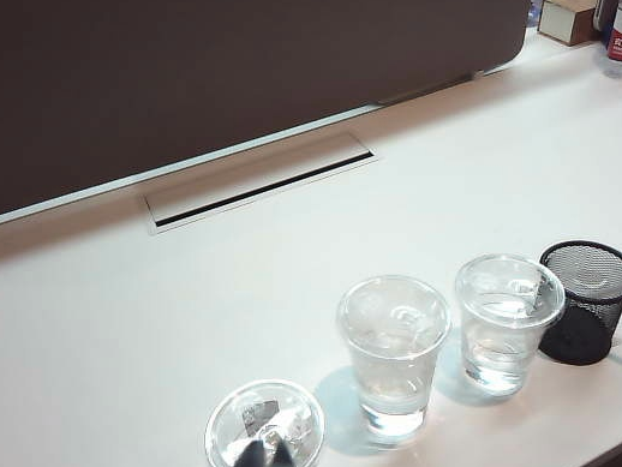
Question: Estimate depth: the spot at pixel [342, 408]. Tell me briefly.
Answer: That's 22.1 inches.

Question: Estimate depth: the spot at pixel [530, 369]. Tell me briefly.
Answer: That's 22.6 inches.

Question: Estimate depth: the spot at pixel [495, 433]. Tell me briefly.
Answer: That's 20.5 inches.

Question: Estimate depth: the spot at pixel [306, 5]. Tell me briefly.
Answer: That's 34.3 inches.

Question: Estimate depth: the spot at pixel [604, 117]. Tell me briefly.
Answer: That's 38.1 inches.

Question: Estimate depth: the spot at pixel [132, 257]. Tell me briefly.
Answer: That's 31.2 inches.

Question: Give me the range from the camera to the spot at pixel [573, 41]. Tell me briefly.
Answer: Maybe 48.0 inches.

